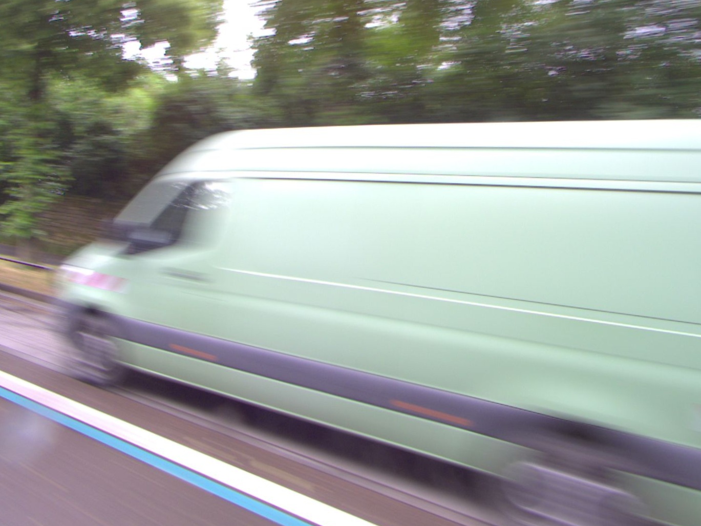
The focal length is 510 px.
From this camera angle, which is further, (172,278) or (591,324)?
(172,278)

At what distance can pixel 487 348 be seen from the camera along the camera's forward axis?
10.7ft

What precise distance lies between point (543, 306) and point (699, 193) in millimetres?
1023

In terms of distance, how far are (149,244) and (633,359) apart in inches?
158

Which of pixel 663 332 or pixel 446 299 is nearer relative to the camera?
pixel 663 332

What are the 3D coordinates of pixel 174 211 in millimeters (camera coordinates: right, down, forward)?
(-1634, -461, 4584)

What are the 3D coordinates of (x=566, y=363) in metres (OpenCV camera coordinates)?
(1.28, 0.57, 3.07)

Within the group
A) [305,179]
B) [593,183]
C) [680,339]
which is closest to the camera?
[680,339]

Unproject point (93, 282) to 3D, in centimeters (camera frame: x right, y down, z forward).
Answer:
(-254, 19, 486)

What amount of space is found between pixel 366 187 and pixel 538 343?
5.26 ft

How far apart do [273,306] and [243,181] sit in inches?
43.4

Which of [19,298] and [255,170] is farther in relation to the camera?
[19,298]

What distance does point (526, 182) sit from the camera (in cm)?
334

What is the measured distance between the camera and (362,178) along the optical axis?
12.6 feet

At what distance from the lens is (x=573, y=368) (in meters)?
3.05

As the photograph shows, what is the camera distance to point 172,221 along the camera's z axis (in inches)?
179

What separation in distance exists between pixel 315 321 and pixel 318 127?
1.52 m

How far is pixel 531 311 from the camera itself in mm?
3211

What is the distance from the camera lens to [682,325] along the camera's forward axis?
9.47 feet

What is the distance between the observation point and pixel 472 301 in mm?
3351

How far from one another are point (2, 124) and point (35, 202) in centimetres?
1287

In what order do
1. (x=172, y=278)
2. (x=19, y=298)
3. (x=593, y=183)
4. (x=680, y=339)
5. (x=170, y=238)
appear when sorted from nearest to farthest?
(x=680, y=339), (x=593, y=183), (x=172, y=278), (x=170, y=238), (x=19, y=298)

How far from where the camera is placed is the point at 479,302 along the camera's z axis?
3326 millimetres
